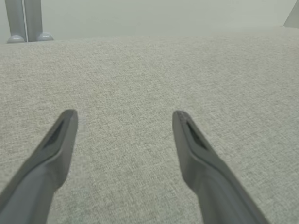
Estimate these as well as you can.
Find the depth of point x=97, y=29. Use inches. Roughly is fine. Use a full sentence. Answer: Point x=97, y=29 is at a depth of 24in.
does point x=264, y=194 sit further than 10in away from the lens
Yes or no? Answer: no
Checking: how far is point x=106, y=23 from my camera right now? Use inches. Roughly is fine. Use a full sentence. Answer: The depth of point x=106, y=23 is 24in.
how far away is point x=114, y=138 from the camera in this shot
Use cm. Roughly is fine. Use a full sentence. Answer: The depth of point x=114, y=138 is 17cm.
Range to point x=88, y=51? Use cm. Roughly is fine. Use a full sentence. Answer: The distance from the camera to point x=88, y=51 is 27cm.
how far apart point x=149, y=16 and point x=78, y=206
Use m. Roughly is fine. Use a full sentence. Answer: The distance separating point x=149, y=16 and point x=78, y=206 is roughly 0.64m.
